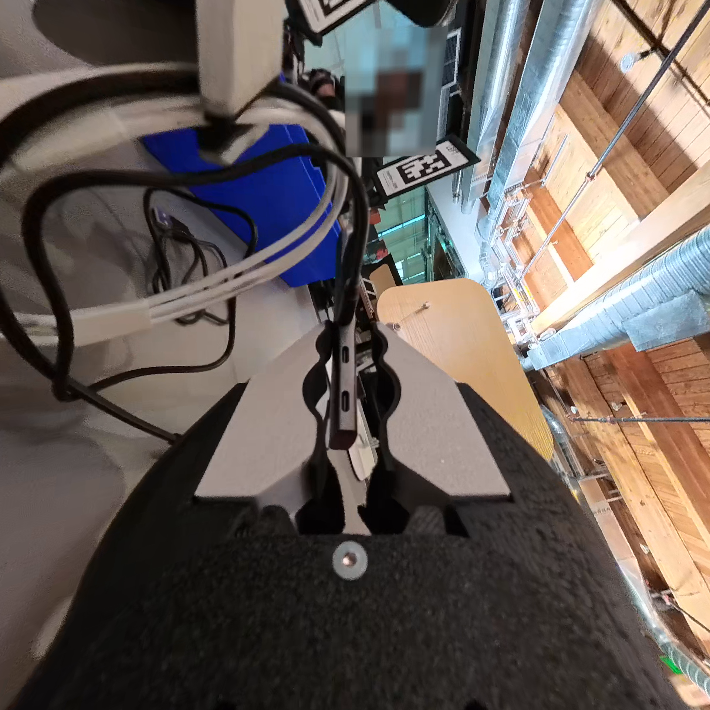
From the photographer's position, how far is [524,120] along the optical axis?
3133 millimetres

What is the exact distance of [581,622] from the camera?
4.3 centimetres

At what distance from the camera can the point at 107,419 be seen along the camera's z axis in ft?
0.418

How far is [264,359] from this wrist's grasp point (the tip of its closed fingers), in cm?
16.7

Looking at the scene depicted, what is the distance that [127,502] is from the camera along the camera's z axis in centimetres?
6.2

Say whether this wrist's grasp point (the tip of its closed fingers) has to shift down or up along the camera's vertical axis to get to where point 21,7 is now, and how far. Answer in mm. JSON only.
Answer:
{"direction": "up", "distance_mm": 172}

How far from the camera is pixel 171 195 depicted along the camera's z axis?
237 millimetres

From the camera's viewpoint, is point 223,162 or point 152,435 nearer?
point 223,162

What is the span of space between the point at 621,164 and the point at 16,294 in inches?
161.72

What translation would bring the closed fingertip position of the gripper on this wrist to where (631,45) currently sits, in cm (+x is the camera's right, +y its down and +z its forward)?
(230.1, -256.2, 232.6)

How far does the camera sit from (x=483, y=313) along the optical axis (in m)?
0.534

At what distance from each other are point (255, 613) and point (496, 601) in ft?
0.118

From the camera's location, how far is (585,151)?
2.949 m

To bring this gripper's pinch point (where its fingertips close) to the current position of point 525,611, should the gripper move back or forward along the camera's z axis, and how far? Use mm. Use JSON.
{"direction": "back", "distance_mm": 108}

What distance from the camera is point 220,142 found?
0.070m

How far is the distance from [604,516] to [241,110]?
6.260m

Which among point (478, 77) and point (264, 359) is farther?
point (478, 77)

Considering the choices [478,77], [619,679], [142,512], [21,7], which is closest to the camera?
[619,679]

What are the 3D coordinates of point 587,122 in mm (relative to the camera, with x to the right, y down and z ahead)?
(2274, -2277, 2919)

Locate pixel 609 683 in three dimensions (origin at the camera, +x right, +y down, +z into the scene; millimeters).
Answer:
(32, 42, 38)

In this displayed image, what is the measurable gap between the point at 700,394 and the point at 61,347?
4655 millimetres

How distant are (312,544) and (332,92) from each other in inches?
52.94

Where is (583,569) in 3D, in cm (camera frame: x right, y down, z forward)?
(4.0, 3.7, 5.2)

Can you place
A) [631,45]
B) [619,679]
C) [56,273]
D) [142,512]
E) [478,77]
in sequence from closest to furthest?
[619,679], [142,512], [56,273], [631,45], [478,77]

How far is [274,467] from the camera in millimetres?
69

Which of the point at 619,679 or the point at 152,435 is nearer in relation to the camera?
the point at 619,679

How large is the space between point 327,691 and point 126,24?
0.506ft
